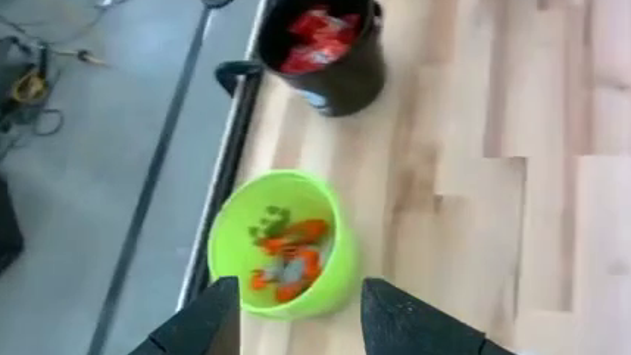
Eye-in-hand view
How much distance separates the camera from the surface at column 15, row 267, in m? 2.136 metres
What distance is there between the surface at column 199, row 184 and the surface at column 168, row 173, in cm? 19.8 centimetres
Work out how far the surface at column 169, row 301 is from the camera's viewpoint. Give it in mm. 1668 millimetres
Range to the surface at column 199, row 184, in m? 1.851 metres
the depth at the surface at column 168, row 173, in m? 1.957 metres
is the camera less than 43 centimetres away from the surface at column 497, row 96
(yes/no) No
